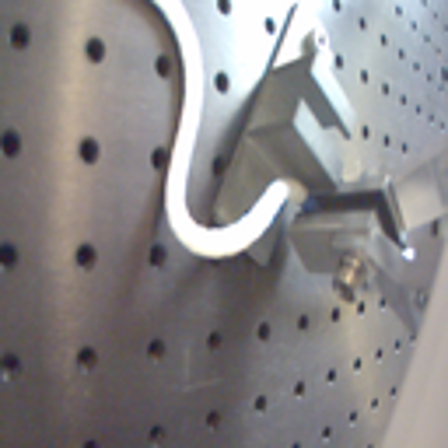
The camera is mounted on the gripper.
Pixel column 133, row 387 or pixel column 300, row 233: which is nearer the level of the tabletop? Pixel column 133, row 387
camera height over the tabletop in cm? Approximately 11.4 cm
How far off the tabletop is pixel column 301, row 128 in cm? Approximately 2.8 cm
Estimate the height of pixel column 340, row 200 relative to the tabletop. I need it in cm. Approximately 3.3 cm
